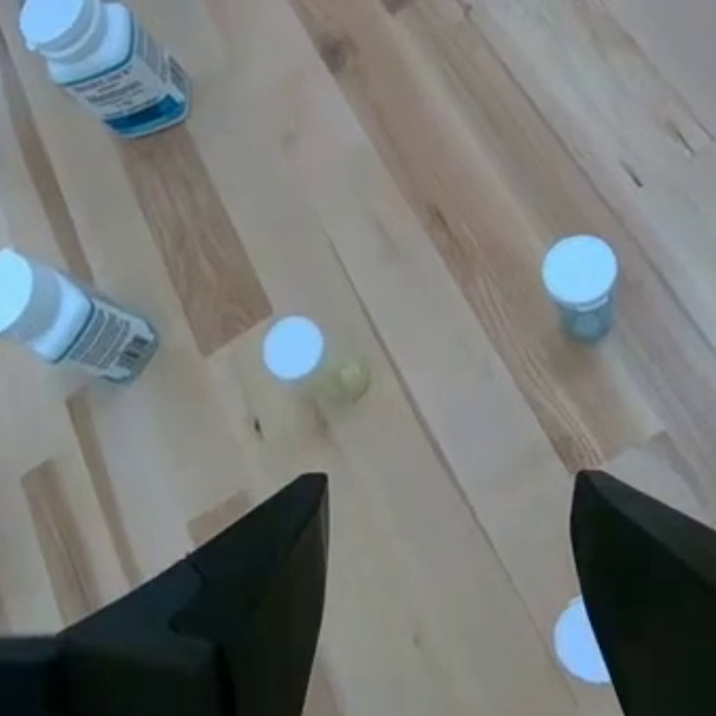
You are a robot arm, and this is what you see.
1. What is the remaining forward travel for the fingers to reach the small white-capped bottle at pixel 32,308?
20.3 cm
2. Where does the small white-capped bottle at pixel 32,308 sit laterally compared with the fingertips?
Left by 17.0 cm
